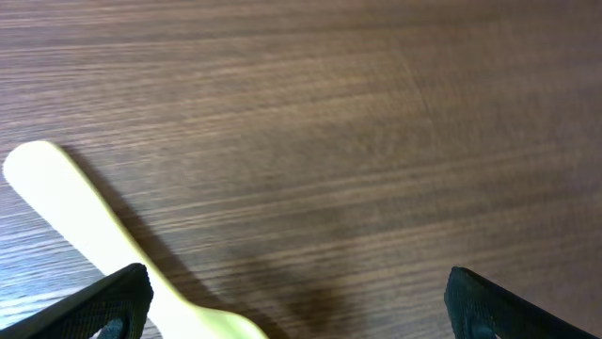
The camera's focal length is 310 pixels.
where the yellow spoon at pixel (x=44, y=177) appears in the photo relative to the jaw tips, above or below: Above
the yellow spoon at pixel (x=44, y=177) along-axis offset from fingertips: 0.047 metres
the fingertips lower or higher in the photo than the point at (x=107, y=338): Higher
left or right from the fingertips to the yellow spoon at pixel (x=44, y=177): Left
